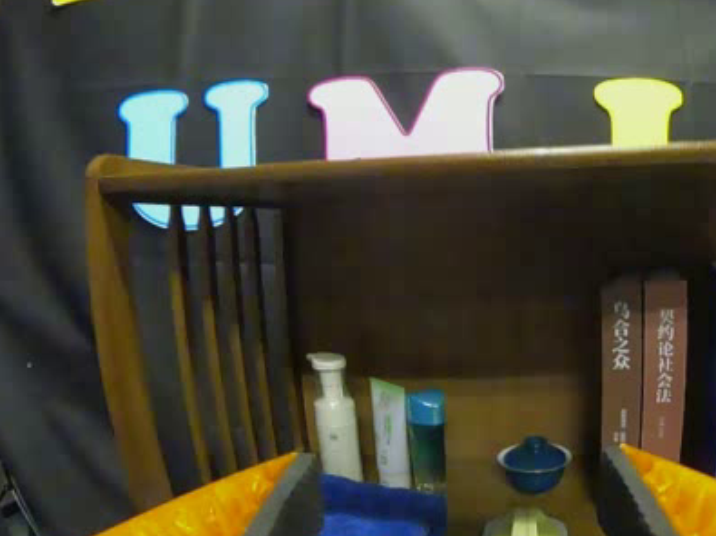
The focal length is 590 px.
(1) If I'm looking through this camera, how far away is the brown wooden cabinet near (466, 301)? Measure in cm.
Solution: Close to 67.1 centimetres.
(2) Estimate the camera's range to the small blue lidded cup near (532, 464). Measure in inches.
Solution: That's 21.7 inches.
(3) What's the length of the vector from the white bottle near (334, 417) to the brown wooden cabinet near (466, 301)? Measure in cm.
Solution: Around 21.3 centimetres, point to point.
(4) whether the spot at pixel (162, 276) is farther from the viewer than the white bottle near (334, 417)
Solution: yes
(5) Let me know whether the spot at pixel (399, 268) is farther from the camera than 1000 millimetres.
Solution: no
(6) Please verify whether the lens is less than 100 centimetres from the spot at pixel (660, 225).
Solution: yes
